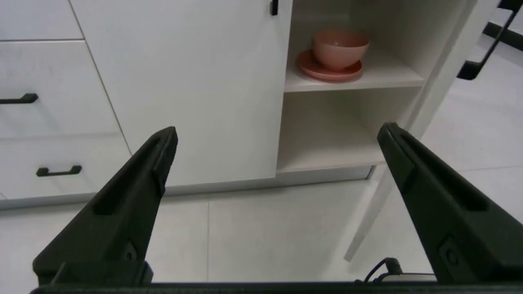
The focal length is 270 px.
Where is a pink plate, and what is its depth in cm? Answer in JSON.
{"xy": [328, 73], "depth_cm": 67.2}
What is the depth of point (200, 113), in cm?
63.2
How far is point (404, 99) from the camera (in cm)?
76.2
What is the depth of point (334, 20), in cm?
102.6
